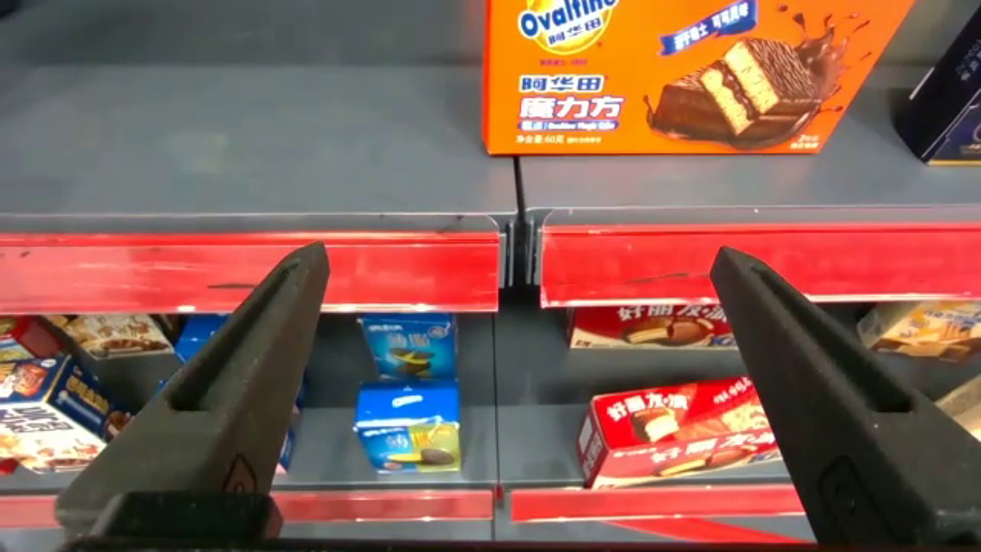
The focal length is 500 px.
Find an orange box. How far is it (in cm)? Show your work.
Location: (673, 77)
Opposite edges: (483, 78), (866, 78)
Size in pixels = 866 - 483 = 383 px
True size ~ 17.9 cm
Depth = focal length * true size / size in pixels = 500 * 17.9 / 383 = 23.4 cm
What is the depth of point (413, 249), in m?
0.23
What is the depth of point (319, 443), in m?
0.55
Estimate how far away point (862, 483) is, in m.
0.07
